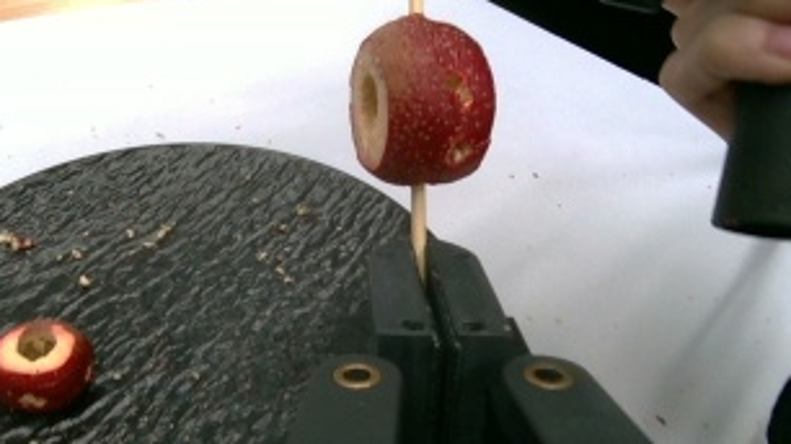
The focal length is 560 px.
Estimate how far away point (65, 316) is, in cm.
19.8
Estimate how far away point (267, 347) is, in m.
0.204
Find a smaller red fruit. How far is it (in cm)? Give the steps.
Pixel: (37, 365)
Endpoints: (40, 321), (40, 411)
Span in the image = 411 - 321 = 90 px
Real span ~ 2.8 cm
Distance = focal length * real span / span in the image = 560 * 2.8 / 90 = 17.4 cm
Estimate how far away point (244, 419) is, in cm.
18.2
